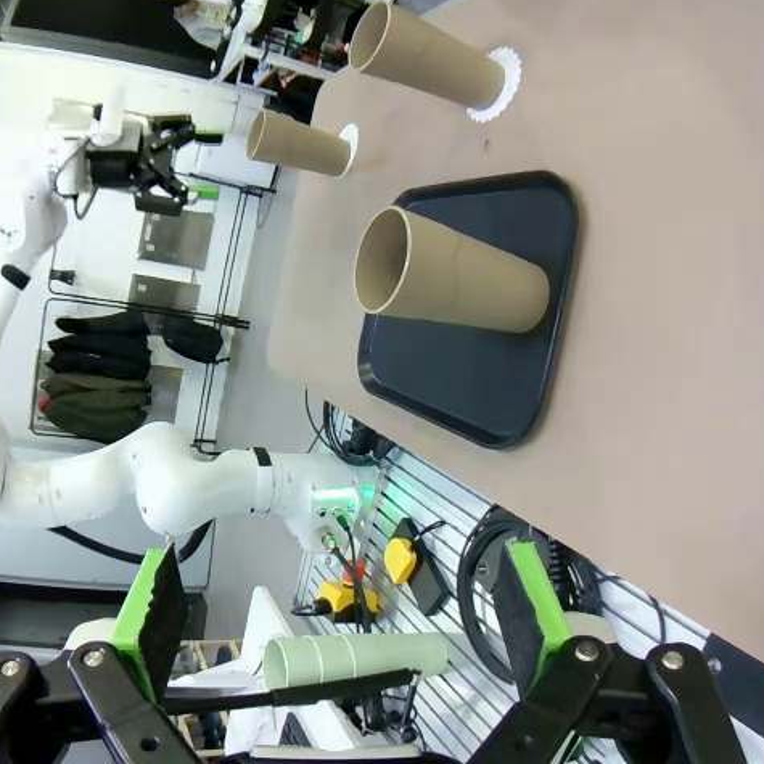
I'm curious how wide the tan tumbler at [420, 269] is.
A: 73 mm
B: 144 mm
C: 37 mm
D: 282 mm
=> A
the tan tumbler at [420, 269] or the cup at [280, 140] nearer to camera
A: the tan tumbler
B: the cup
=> A
